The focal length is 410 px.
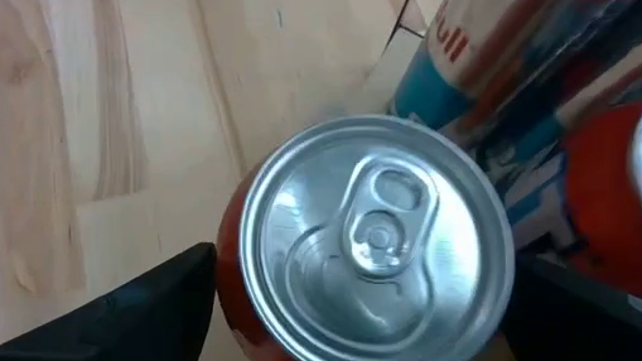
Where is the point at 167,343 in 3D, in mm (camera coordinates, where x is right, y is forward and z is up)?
(-30, 78, -32)

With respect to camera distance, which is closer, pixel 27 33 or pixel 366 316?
pixel 366 316

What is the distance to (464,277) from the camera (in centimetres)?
8.2

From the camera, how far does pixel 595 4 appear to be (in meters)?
0.121

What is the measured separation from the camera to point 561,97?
0.164 meters

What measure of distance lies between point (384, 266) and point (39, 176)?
9.49 inches

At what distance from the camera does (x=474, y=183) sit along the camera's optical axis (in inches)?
3.45

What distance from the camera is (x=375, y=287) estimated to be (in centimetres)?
7.9

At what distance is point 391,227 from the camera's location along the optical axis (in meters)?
0.083

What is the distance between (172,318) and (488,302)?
0.206 ft

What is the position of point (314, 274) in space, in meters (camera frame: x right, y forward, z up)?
(-0.001, 0.079, -0.018)

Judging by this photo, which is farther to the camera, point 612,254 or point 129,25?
point 129,25

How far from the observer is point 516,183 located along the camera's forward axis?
0.138m

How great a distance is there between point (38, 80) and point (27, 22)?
48mm

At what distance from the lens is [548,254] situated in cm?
11.6

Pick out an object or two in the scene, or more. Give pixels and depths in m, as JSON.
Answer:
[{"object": "red can", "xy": [375, 268], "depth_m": 0.079}]

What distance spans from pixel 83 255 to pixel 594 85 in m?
0.258

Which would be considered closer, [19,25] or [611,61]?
[611,61]
